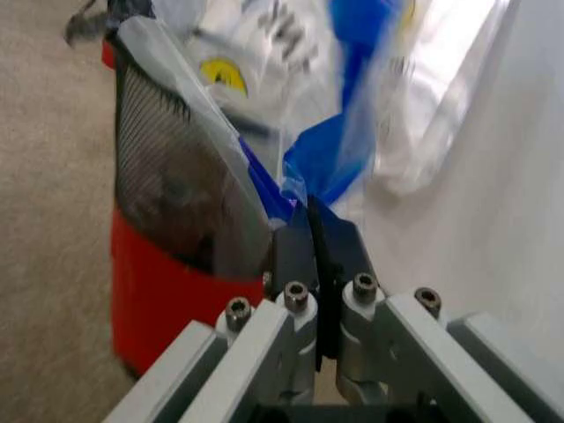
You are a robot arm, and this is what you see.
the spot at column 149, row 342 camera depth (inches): 11.3
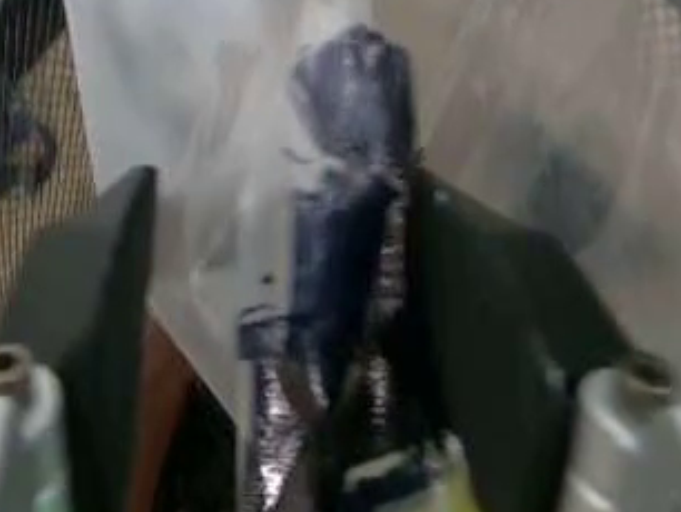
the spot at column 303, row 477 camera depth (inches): 5.3
